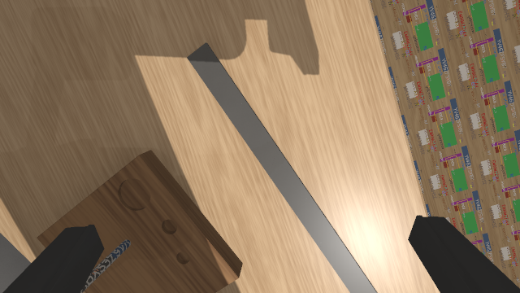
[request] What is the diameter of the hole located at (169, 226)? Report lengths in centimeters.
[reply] 1
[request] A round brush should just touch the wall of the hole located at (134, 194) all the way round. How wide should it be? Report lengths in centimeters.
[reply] 2
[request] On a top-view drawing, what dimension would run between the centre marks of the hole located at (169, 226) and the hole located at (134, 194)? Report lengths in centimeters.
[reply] 3
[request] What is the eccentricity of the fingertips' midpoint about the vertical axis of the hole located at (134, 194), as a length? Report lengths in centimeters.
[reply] 9
